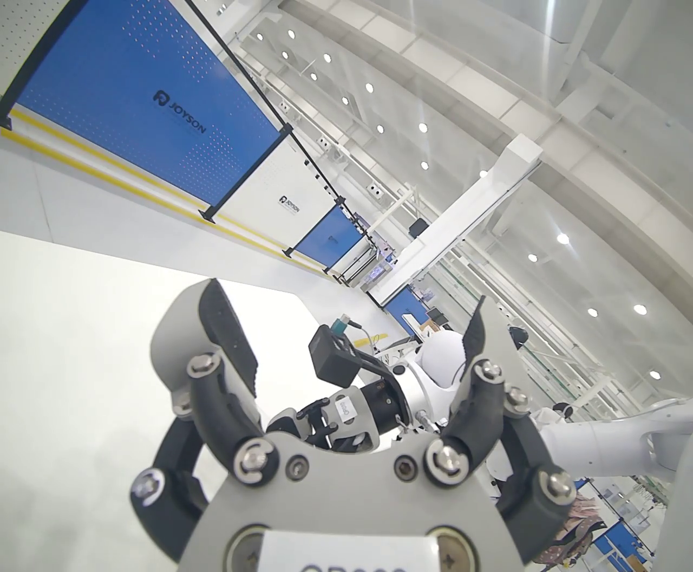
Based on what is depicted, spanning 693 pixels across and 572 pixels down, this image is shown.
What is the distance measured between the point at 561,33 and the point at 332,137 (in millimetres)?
4389

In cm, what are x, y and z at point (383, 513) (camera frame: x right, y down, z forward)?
(0.6, 4.7, 5.1)

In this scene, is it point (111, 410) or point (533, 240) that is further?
point (533, 240)

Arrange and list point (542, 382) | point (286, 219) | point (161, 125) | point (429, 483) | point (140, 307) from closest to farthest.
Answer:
point (429, 483)
point (140, 307)
point (161, 125)
point (286, 219)
point (542, 382)

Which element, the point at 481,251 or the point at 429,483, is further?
the point at 481,251

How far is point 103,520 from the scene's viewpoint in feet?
0.616

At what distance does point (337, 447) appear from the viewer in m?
0.268

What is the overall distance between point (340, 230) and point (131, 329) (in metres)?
4.146

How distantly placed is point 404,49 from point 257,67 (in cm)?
332.0

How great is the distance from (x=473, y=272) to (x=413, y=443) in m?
6.659

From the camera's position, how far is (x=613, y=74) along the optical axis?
267.0cm

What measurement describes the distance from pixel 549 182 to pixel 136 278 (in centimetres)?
542.0

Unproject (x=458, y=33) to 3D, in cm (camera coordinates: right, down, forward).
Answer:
(169.5, -403.0, 384.1)

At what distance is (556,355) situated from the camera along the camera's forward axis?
5402 millimetres

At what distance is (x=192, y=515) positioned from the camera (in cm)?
6.0

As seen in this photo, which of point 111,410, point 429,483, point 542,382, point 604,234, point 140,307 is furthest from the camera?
point 542,382

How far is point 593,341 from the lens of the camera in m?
5.105

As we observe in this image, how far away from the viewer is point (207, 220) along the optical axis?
249.3 centimetres

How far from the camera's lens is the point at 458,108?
4.491 meters

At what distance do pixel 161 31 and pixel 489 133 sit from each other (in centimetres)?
479.8

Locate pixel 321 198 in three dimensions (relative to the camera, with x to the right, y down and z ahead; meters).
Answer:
(-0.404, -1.170, 3.434)

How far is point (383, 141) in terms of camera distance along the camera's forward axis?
6069 millimetres

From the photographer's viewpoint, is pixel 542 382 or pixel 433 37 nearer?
pixel 433 37
